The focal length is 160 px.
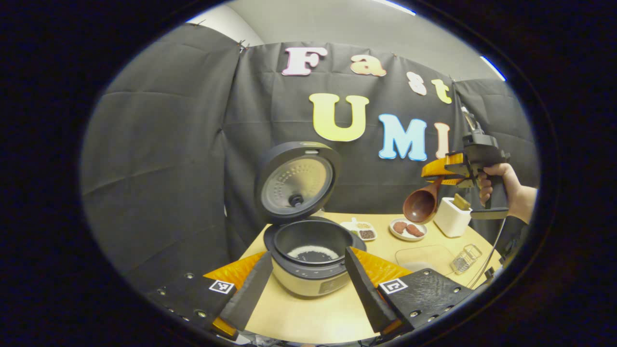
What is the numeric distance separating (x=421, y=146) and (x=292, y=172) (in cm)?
92.9

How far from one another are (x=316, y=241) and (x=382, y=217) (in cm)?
53.2

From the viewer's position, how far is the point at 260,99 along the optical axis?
0.817 meters

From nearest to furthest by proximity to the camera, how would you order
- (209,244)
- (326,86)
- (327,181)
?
1. (327,181)
2. (209,244)
3. (326,86)

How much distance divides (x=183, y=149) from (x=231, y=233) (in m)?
0.698

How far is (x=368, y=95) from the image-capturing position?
30.99 inches

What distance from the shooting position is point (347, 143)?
33.58 inches

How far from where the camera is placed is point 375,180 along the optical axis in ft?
2.901

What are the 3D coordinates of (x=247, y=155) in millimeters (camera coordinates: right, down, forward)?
(-373, -153, 872)

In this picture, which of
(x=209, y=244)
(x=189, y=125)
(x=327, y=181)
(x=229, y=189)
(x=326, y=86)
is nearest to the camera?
(x=327, y=181)

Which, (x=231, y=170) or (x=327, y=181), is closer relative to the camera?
(x=327, y=181)

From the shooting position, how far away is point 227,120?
82.8cm

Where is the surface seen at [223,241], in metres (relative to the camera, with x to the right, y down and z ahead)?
(-0.552, 0.468, 0.809)

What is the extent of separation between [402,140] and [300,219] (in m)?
0.826

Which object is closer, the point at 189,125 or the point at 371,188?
the point at 189,125

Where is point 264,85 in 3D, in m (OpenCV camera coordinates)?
(-0.285, -0.676, 0.798)

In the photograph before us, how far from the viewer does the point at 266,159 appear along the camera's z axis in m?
0.333

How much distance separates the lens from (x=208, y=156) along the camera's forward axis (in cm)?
72.8

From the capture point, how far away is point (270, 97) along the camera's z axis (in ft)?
2.673

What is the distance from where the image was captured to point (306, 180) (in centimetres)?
44.9

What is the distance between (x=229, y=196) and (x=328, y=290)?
2.787 ft

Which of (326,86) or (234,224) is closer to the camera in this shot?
(326,86)

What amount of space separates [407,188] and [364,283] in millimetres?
1015
